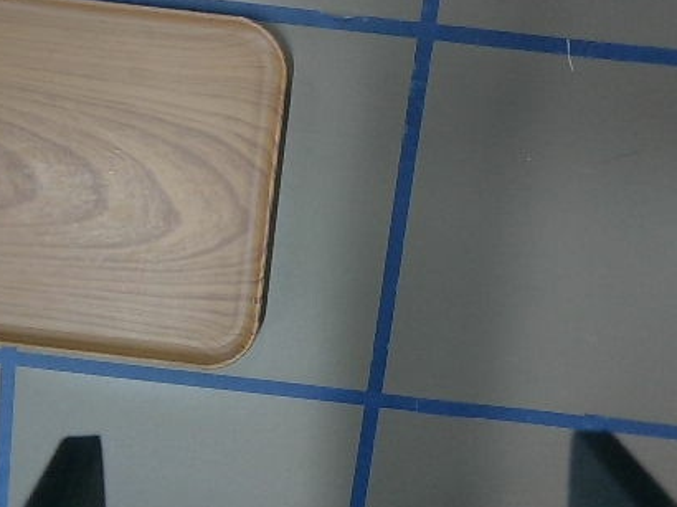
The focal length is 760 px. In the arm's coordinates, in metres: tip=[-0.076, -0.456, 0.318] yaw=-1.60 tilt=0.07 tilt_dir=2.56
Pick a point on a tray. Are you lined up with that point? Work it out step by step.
Tray: pixel (15, 167)
Going straight down, the gripper lands at: (309, 184)
Gap right in the picture ≈ -0.185 m
Gap up in the picture ≈ 0.013 m
Picture right, in the arm's axes = (cos(yaw), sin(yaw)) = (cos(-1.60), sin(-1.60)) = (-0.029, -1.000)
Picture up, in the arm's axes = (-sin(yaw), cos(yaw)) = (1.000, -0.029)
Move = gap right · picture right + gap up · picture up = -0.185 · (-0.029, -1.000) + 0.013 · (1.000, -0.029) = (0.018, 0.185) m
Goal = tip + move = (-0.076, -0.456) + (0.018, 0.185) = (-0.058, -0.271) m
Length of the move = √(0.018² + 0.185²) = 0.186 m
Lined up (within 0.02 m)? 0.186 ≥ 0.02, so no
